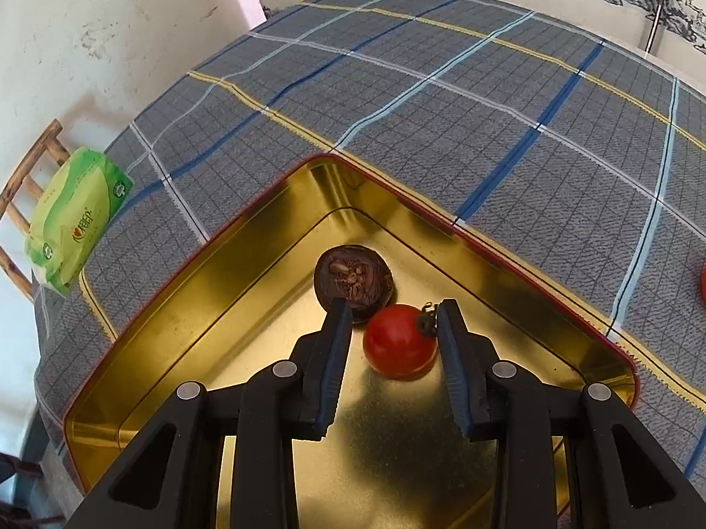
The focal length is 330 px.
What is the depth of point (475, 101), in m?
0.24
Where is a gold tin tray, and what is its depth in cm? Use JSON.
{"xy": [394, 478], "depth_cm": 11.2}
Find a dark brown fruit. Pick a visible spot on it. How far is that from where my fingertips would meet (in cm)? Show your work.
Where the fingertips would meet: pixel (394, 312), depth ≈ 12.9 cm
Dark brown fruit: pixel (351, 271), depth ≈ 14.5 cm
Ahead = object depth - fingertip depth = 14.5 - 12.9 = 1.6 cm
Right of the fingertips ≈ -1.9 cm
Down from the fingertips ≈ -1.5 cm
Distance = √(ahead² + right² + down²) = √(1.6² + (-1.9)² + (-1.5)²) = 2.9 cm
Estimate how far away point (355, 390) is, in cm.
13.8
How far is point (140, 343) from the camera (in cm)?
12.0
